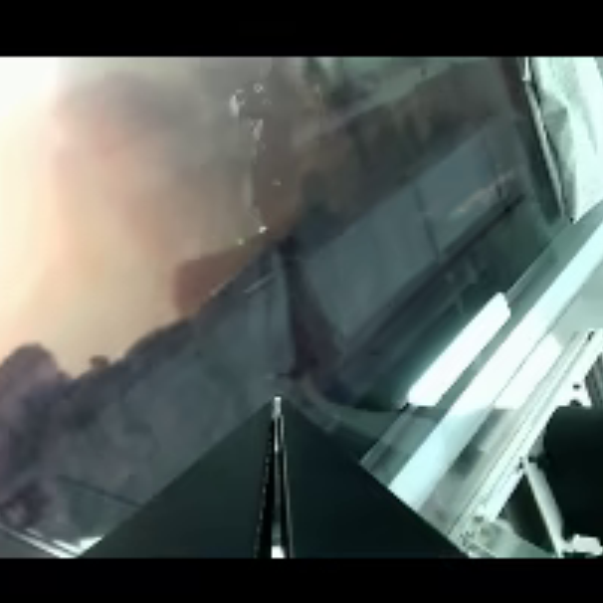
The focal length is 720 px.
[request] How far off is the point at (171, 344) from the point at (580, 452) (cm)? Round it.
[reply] 46 centimeters.
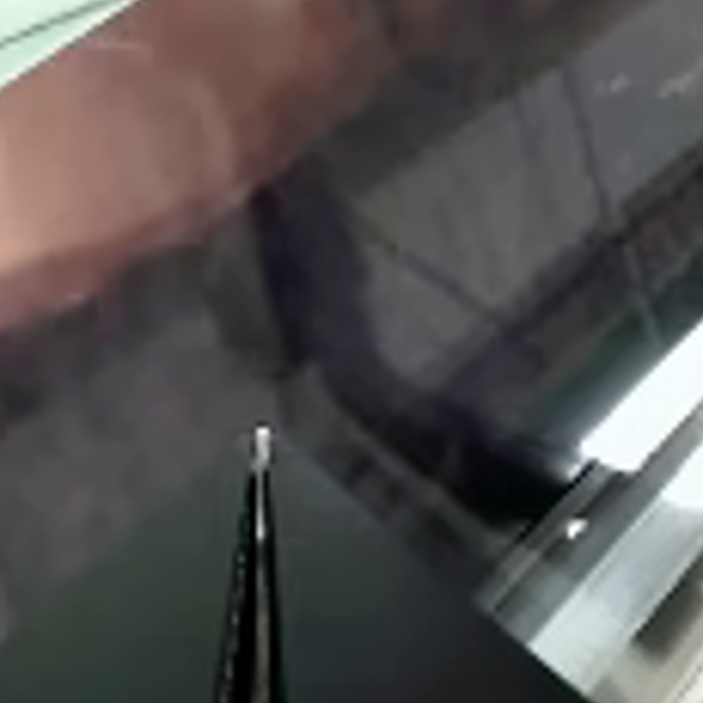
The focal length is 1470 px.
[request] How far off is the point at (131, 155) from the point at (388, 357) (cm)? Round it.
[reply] 15 centimeters.
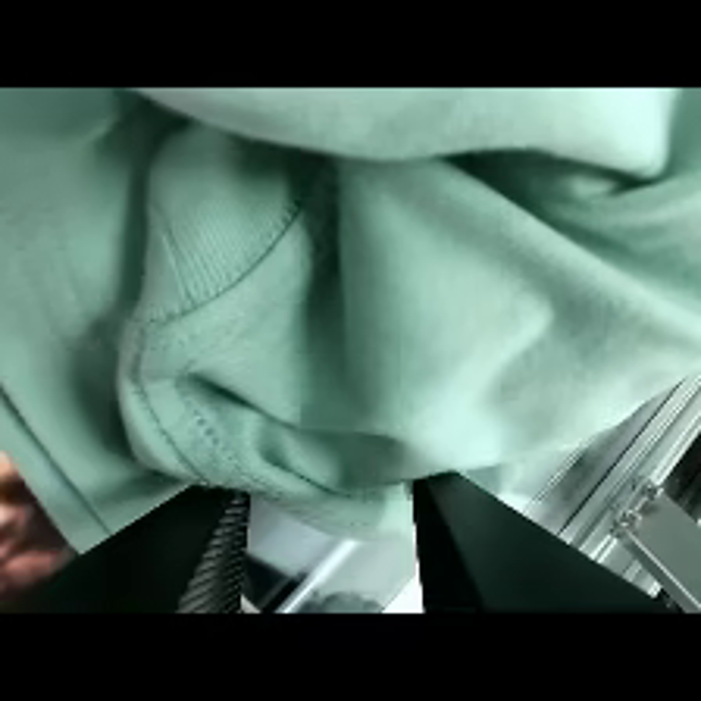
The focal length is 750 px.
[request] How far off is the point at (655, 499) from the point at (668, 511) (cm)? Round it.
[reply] 1 centimeter.
